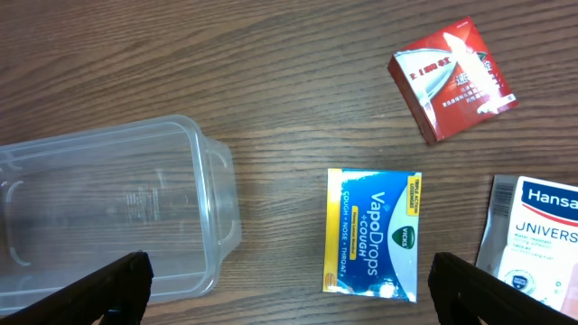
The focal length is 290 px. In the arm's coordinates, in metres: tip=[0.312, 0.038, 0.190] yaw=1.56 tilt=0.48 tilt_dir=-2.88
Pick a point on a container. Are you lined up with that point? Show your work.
Container: pixel (119, 190)
Going straight down, the gripper lands at: (315, 201)
Gap right in the image ≈ -0.222 m
Gap up in the image ≈ 0.008 m
Image right, in the arm's axes = (cos(yaw), sin(yaw)) = (cos(1.56), sin(1.56)) = (0.011, 1.000)
Image up, in the arm's axes = (-sin(yaw), cos(yaw)) = (-1.000, 0.011)
Move = gap right × image right + gap up × image up = -0.222 × (0.011, 1.000) + 0.008 × (-1.000, 0.011) = (-0.010, -0.222) m
Goal = tip + move = (0.312, 0.038) + (-0.010, -0.222) = (0.302, -0.184) m
Length of the move = √((-0.010)² + (-0.222)²) = 0.222 m
Lined up (within 0.02 m)? 0.222 ≥ 0.02, so no
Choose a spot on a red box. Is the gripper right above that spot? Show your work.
Red box: pixel (456, 91)
Going straight down, the gripper lands at: (315, 201)
Gap right in the image ≈ 0.122 m
Gap up in the image ≈ 0.100 m
Image right, in the arm's axes = (cos(yaw), sin(yaw)) = (cos(1.56), sin(1.56)) = (0.011, 1.000)
Image up, in the arm's axes = (-sin(yaw), cos(yaw)) = (-1.000, 0.011)
Move = gap right × image right + gap up × image up = 0.122 × (0.011, 1.000) + 0.100 × (-1.000, 0.011) = (-0.099, 0.123) m
Goal = tip + move = (0.312, 0.038) + (-0.099, 0.123) = (0.213, 0.161) m
Length of the move = √((-0.099)² + 0.123²) = 0.158 m
Lined up (within 0.02 m)? 0.158 ≥ 0.02, so no
